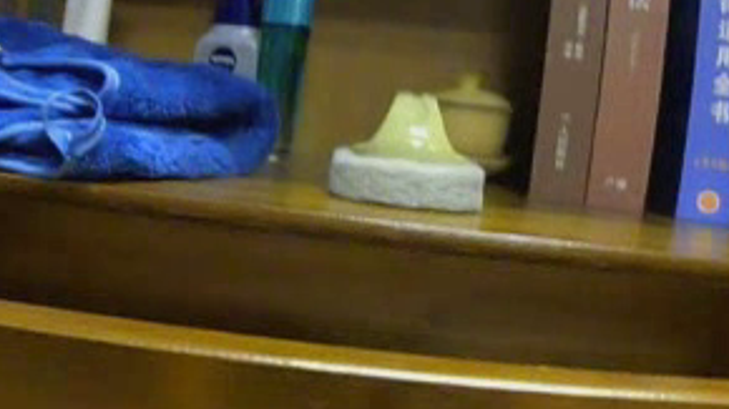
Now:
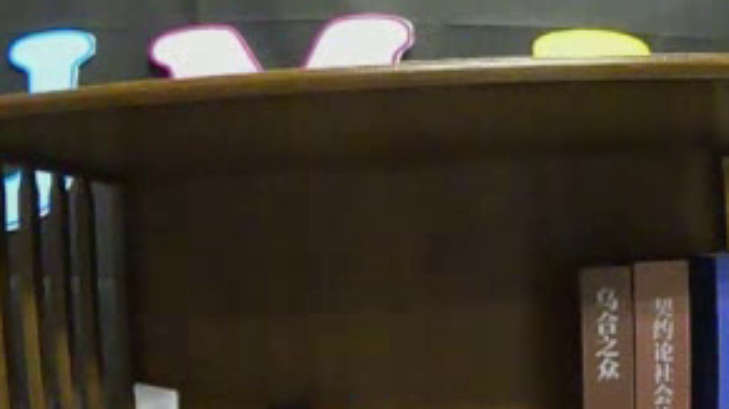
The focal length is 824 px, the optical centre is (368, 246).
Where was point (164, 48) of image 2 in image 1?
out of view
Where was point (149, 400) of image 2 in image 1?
out of view
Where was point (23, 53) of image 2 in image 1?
out of view
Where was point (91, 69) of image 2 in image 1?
out of view
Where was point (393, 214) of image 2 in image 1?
out of view
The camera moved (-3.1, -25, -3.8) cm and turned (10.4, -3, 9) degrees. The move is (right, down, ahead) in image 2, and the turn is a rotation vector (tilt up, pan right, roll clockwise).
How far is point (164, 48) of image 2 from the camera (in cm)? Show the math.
Same point in image 1: out of view, so can't triangulate
Depth ≈ 110.7 cm
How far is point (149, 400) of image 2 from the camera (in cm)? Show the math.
Same point in image 1: out of view, so can't triangulate
Depth ≈ 63.8 cm
